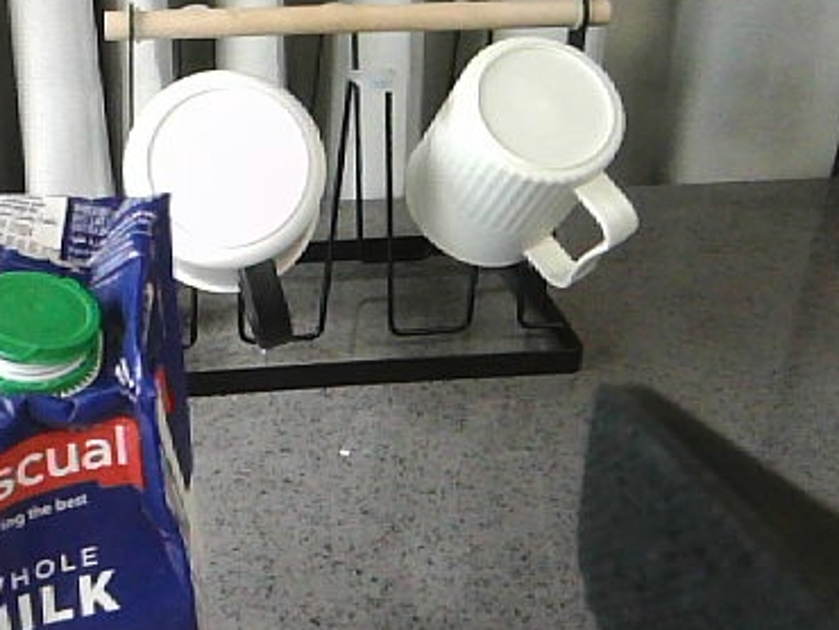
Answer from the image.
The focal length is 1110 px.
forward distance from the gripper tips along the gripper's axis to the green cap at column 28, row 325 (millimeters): 129
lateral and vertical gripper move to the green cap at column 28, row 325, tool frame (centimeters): left 5.5 and down 4.4
